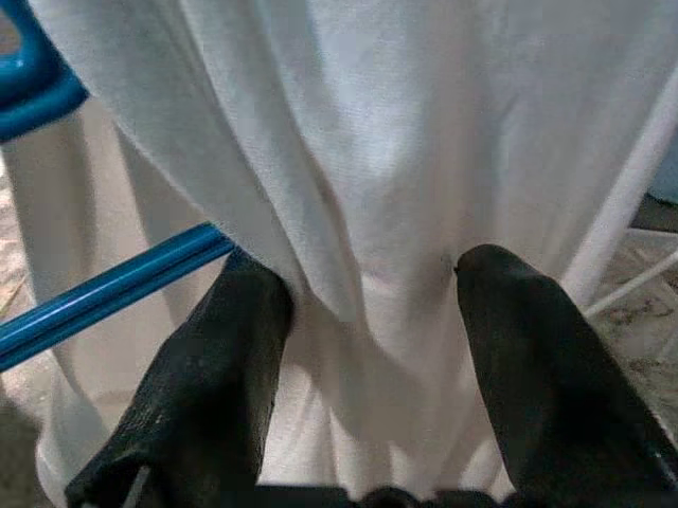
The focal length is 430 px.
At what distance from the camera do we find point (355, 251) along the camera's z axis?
8.7 cm

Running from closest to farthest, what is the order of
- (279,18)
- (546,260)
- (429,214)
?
(279,18) → (429,214) → (546,260)

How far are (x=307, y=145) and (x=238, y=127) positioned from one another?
0.011 m

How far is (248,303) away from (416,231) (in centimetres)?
3.6

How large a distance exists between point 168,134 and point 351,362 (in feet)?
0.216

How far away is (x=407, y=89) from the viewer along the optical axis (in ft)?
0.224

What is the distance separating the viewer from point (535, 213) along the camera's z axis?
10.6 centimetres

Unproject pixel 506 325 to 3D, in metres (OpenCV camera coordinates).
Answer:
(0.029, 0.013, 0.073)

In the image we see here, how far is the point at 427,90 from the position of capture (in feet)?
0.229

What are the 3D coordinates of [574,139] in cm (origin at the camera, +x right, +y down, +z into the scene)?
(5.3, -2.5, 9.7)

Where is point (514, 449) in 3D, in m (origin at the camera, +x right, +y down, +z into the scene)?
(0.029, 0.033, 0.071)

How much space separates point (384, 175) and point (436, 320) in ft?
0.135

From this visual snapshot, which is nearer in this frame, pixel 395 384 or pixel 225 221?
pixel 225 221

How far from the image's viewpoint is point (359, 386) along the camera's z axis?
109 mm

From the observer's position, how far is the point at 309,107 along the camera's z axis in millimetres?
67

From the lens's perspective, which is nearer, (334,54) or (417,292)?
(334,54)

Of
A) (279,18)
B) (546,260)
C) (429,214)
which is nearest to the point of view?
(279,18)

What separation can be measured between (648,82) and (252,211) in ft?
0.291

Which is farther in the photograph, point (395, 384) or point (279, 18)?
point (395, 384)

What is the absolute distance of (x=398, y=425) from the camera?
12.2cm

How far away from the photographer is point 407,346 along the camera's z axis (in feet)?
0.341

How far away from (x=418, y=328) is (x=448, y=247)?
21 mm

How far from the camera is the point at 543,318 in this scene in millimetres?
69
